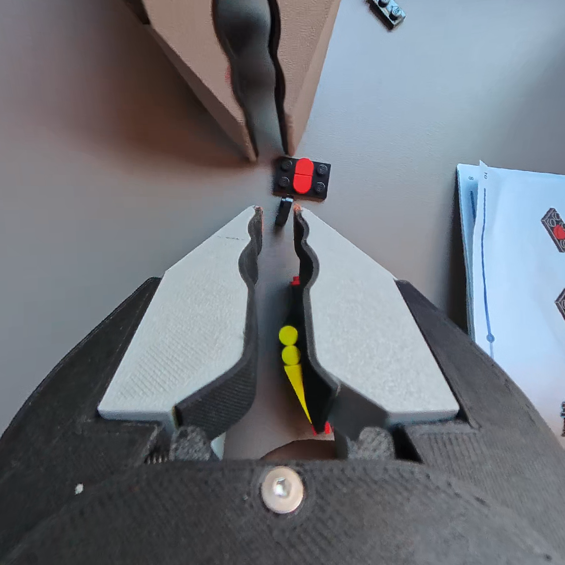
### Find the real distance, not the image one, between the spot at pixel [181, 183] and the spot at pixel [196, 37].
6.3 centimetres

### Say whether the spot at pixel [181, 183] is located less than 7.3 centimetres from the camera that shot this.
no

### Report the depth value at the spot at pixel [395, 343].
8.0 centimetres

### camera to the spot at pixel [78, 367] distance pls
7.3 centimetres

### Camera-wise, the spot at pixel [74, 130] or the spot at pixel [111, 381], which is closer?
the spot at pixel [111, 381]

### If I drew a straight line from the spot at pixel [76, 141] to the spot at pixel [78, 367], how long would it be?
12.6 centimetres

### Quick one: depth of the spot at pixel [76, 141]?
15.4 centimetres

